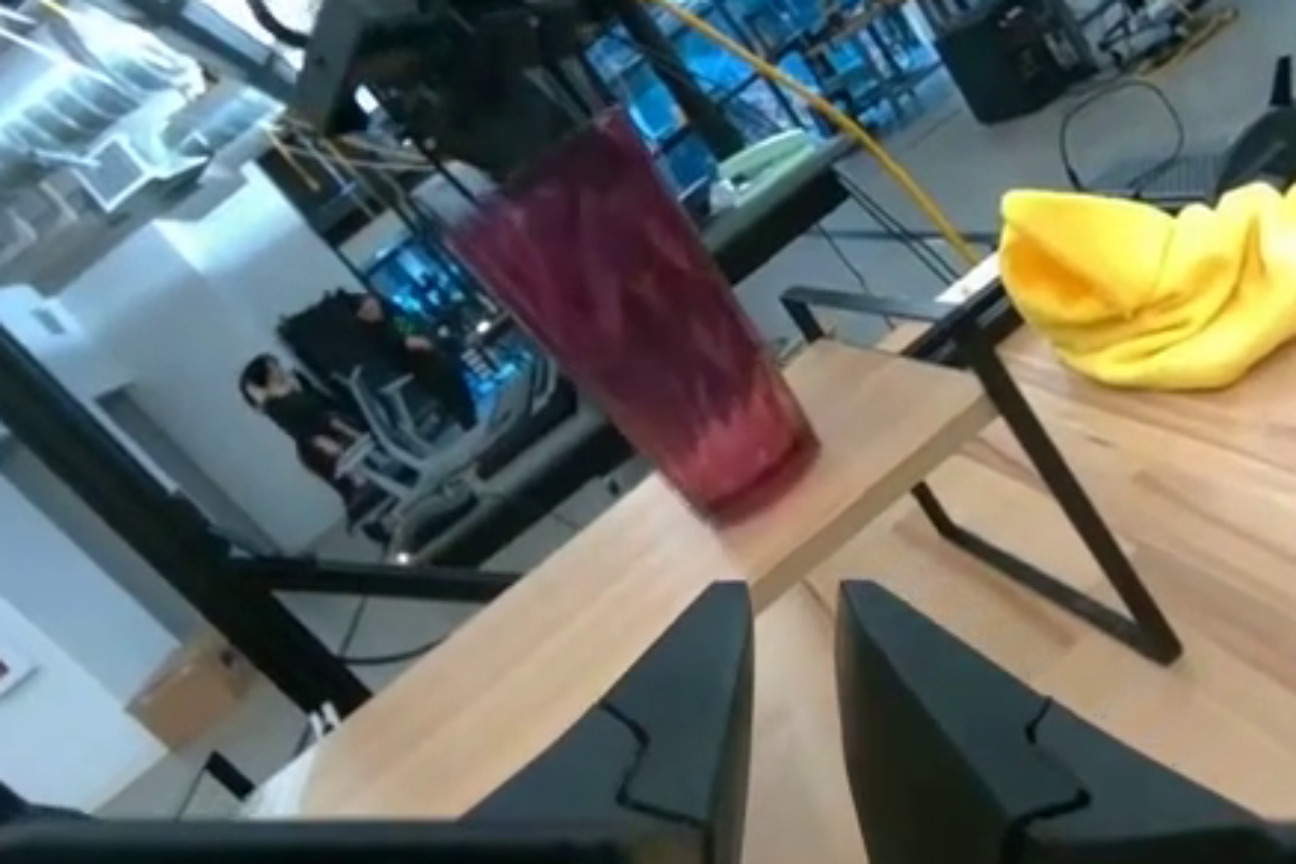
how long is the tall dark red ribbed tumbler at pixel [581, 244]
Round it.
That's around 6 inches.

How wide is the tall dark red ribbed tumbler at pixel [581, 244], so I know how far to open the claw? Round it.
Something like 3 inches.

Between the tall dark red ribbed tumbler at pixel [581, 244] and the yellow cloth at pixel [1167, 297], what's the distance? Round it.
approx 16 inches

